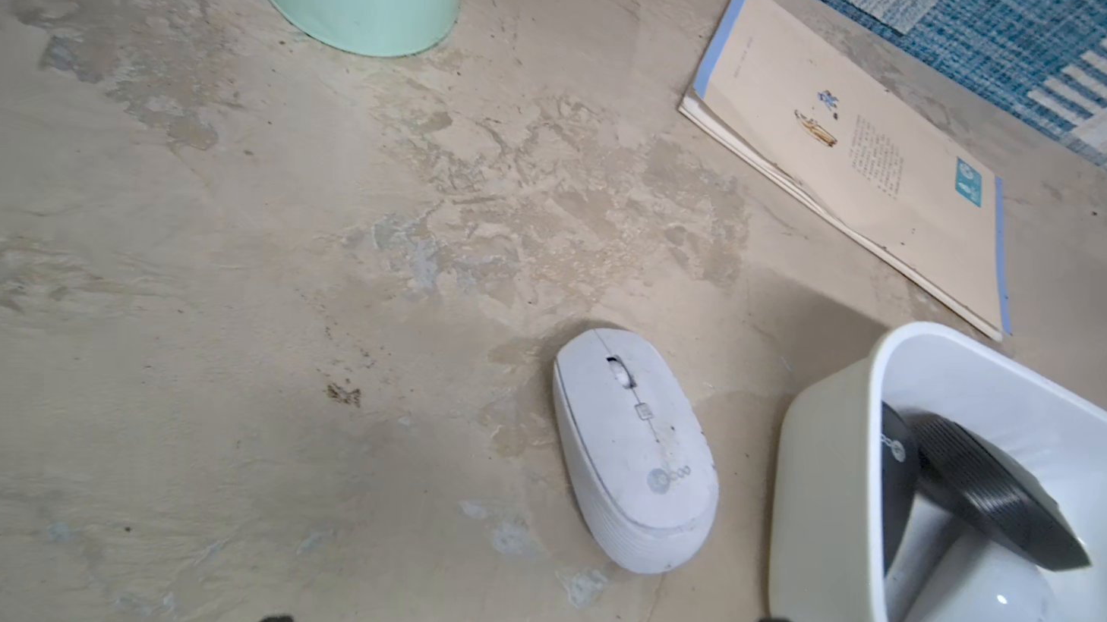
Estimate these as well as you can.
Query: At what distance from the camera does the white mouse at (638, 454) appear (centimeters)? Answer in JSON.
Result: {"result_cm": 19.9}
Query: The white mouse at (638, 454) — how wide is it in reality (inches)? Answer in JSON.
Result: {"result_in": 2.3}
